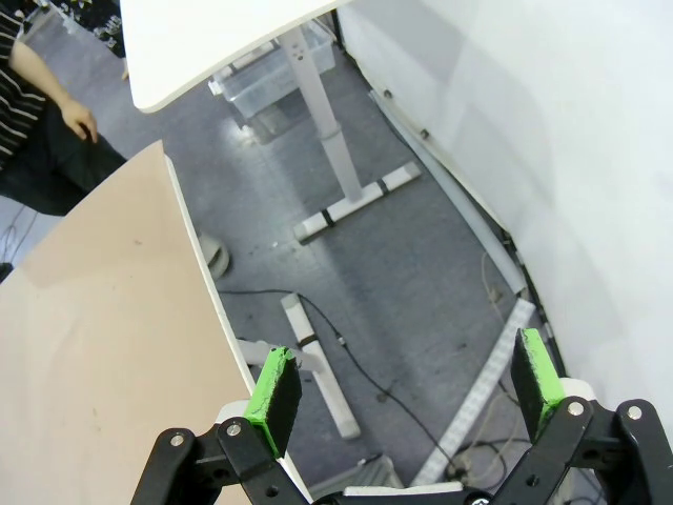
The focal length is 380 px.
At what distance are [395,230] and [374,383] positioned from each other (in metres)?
0.52

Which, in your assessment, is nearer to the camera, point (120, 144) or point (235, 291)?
point (235, 291)

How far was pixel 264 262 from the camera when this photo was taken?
1405mm

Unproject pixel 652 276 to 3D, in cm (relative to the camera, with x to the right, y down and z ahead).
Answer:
(54.6, 2.0, 48.6)

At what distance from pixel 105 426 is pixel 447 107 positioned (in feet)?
3.54

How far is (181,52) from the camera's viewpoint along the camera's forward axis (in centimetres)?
52.9

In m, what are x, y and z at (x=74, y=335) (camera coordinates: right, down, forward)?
(-0.339, 0.094, 0.423)

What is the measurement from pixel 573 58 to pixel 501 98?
28.5 centimetres

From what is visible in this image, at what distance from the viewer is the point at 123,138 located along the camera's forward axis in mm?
1918

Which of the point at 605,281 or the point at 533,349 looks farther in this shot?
the point at 605,281

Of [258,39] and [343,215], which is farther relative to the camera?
[343,215]

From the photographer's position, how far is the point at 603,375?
802 mm

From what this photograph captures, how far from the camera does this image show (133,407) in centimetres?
36.9

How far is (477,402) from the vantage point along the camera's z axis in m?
1.06

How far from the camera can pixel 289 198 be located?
1.47 metres

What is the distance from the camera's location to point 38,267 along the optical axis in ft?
1.60

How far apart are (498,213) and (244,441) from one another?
3.748 ft
